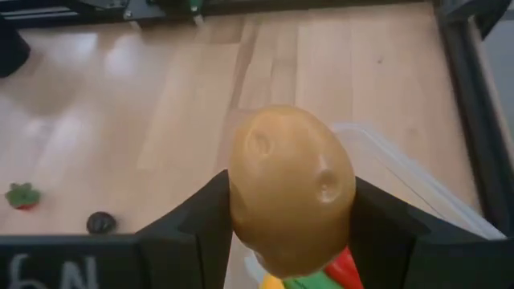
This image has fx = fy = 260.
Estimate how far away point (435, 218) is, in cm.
6.5
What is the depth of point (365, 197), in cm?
7.9
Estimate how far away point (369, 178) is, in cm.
24.7
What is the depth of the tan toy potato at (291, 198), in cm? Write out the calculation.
Actual span ≈ 4.1 cm
Edges: (230, 203), (355, 194)
Apparent span = sqrt((355 - 230)^2 + (203 - 194)^2) = 125 px
Depth = focal length * actual span / apparent span = 260 * 4.1 / 125 = 8.5 cm
